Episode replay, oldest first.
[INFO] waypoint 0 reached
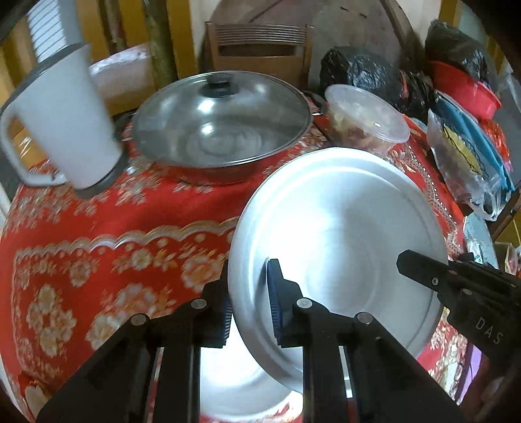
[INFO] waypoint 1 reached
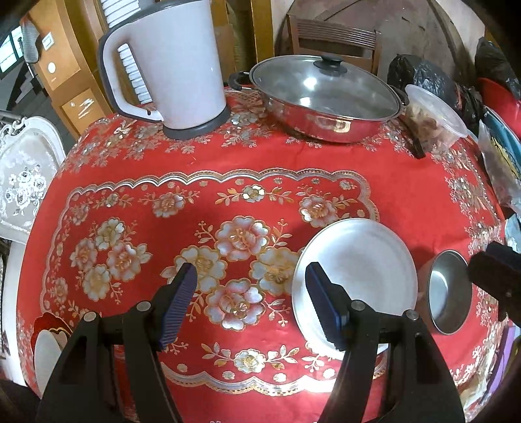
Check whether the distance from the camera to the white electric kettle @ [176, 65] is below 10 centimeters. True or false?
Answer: False.
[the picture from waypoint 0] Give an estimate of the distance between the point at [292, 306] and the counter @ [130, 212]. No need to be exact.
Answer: 28 centimeters.
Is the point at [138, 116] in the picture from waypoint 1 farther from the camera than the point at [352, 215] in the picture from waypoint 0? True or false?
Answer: True.
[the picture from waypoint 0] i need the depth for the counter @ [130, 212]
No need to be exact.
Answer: 26 centimeters.
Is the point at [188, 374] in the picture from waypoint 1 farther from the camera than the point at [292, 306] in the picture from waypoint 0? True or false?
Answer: True.
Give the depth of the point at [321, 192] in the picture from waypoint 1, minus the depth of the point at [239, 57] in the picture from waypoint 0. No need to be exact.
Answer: -30 centimeters.
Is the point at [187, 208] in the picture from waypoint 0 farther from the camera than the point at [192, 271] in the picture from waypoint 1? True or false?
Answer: True.
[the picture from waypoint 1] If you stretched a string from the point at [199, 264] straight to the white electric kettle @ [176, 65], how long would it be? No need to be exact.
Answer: 27 centimeters.
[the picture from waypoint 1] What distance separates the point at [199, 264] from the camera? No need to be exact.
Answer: 22 centimeters.
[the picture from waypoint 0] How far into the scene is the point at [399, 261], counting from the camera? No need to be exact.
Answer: 12 centimeters.
